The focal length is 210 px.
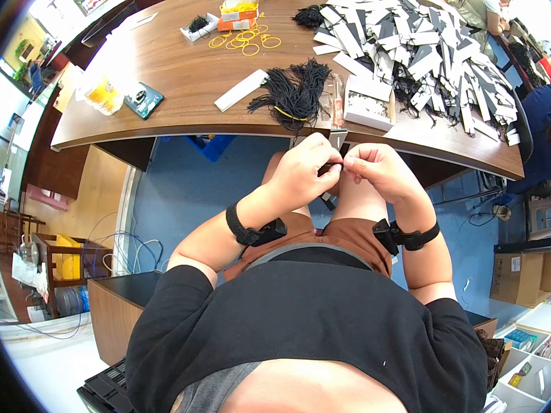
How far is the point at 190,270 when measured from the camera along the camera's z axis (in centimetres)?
28.6

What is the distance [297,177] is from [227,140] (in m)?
0.964

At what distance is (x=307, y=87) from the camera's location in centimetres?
36.4

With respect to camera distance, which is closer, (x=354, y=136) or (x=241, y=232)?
(x=241, y=232)

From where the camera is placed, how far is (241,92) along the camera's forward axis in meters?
0.391

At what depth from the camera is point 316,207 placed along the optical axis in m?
1.096

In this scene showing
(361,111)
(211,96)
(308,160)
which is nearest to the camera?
(308,160)

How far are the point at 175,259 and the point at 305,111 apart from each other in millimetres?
349

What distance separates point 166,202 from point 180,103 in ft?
2.969

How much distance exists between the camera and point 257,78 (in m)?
0.392

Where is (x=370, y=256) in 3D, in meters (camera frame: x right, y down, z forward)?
(0.223, 0.121, 0.457)

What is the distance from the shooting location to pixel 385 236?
0.327 meters

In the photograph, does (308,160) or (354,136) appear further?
(354,136)

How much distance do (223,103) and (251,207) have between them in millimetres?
241

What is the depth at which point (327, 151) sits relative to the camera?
266mm

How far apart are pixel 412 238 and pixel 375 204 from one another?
23.8 cm

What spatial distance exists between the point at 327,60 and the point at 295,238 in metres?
0.440

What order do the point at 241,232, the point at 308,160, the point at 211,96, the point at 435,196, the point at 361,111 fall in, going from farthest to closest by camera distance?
the point at 435,196
the point at 211,96
the point at 361,111
the point at 241,232
the point at 308,160

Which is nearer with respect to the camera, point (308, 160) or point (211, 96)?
point (308, 160)

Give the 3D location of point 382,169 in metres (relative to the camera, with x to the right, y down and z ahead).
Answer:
(0.144, -0.049, 0.259)

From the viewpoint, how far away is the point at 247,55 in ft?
1.370

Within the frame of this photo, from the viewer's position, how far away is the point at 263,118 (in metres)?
0.383

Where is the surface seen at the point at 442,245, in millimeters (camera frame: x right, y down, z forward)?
(276, 69, 270)
